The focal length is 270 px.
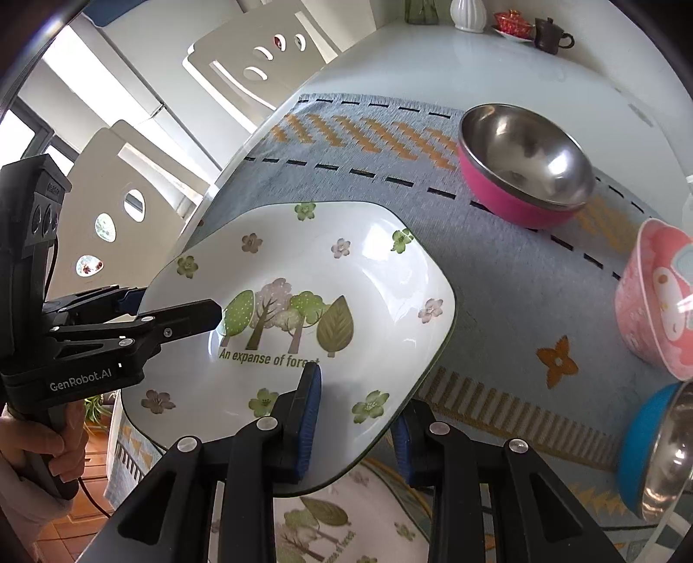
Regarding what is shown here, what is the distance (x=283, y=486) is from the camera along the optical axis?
0.064 meters

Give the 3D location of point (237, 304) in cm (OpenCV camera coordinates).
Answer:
(-6.9, -0.1, 15.7)

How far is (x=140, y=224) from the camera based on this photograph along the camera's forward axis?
0.309 meters

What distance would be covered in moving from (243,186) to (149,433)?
0.788ft

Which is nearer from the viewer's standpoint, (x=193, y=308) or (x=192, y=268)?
(x=193, y=308)

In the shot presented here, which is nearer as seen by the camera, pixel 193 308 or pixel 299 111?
pixel 193 308

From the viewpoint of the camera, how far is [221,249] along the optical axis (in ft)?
0.549

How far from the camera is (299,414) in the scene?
0.255ft

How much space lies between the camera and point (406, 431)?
0.241ft

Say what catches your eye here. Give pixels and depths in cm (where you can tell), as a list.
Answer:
- pink cartoon bowl (650,303)
- pink steel bowl (524,164): 17.1 cm
- blue steel bowl (650,451)

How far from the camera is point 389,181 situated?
0.667 feet

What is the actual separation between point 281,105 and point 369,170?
0.209m

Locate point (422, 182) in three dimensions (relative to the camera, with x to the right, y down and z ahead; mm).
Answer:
(60, -101, 196)

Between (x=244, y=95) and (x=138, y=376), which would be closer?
(x=138, y=376)

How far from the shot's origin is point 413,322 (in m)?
0.109

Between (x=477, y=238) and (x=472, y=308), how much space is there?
54 millimetres

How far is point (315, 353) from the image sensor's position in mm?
130
